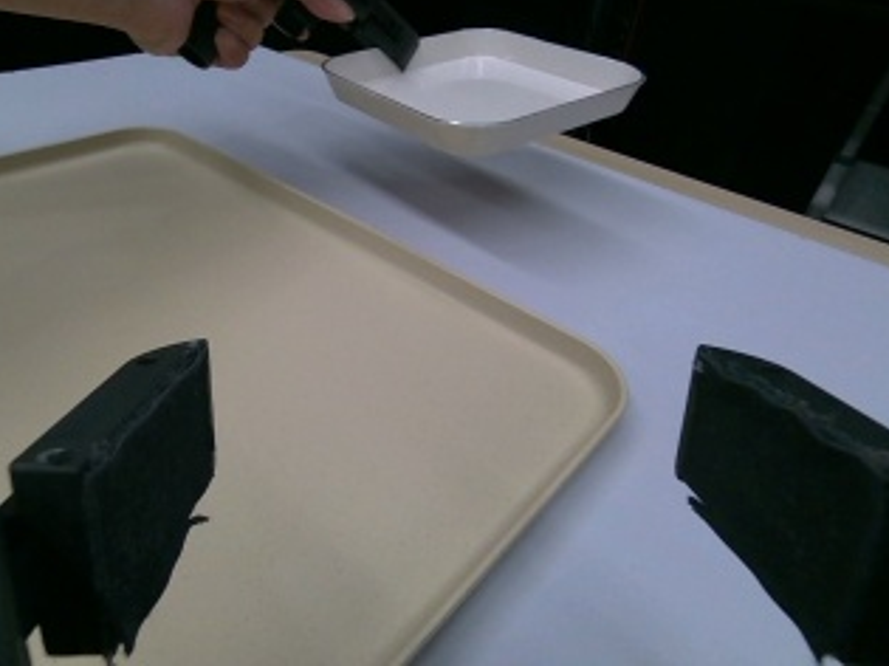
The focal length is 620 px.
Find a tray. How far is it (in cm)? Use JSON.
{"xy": [498, 88], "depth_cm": 41.3}
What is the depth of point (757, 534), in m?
0.081
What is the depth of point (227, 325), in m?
0.282
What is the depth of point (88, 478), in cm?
6.3
